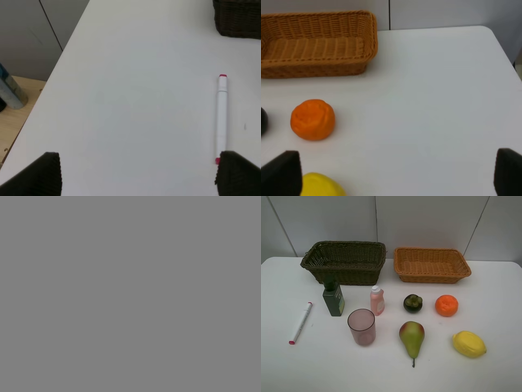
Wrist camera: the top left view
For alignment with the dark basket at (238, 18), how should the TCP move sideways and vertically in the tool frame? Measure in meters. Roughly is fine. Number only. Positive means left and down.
-0.21, -0.07
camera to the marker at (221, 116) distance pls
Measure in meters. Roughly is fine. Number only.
0.32
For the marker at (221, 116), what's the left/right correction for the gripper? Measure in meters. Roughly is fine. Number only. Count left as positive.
-0.14
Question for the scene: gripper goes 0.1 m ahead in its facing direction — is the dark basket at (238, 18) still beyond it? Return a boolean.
True
